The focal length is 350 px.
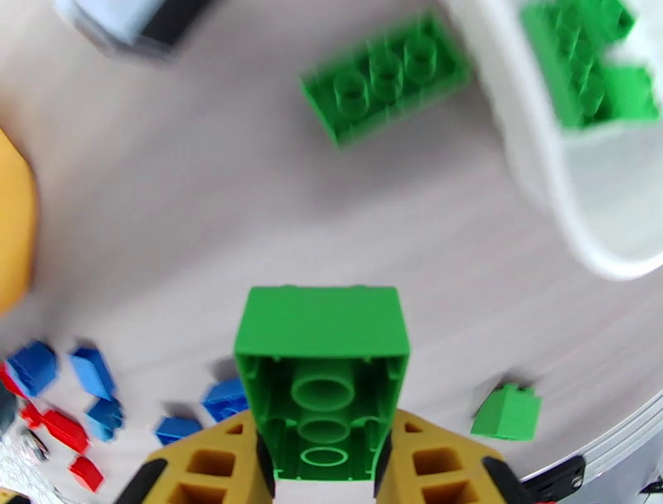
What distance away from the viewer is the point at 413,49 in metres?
0.112

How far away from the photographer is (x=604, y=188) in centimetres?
13.1

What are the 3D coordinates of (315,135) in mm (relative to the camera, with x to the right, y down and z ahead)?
(-6, -54, 150)

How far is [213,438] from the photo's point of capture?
0.233ft

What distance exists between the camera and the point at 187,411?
0.221 meters

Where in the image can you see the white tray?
[538,175]

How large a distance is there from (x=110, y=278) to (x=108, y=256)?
0.016 meters

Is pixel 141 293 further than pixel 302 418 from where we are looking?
Yes

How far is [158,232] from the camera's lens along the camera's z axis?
176 mm

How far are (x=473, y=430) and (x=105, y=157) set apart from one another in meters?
0.276

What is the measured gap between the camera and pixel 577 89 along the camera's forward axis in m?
0.103

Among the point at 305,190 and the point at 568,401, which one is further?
the point at 568,401

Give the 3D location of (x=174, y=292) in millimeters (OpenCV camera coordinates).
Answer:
(-89, 20, 187)

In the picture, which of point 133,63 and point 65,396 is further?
point 65,396

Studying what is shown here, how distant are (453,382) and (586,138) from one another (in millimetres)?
156

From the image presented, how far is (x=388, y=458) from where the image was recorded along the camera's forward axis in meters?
0.066

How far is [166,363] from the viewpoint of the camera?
0.681 feet

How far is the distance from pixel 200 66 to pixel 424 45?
105 millimetres
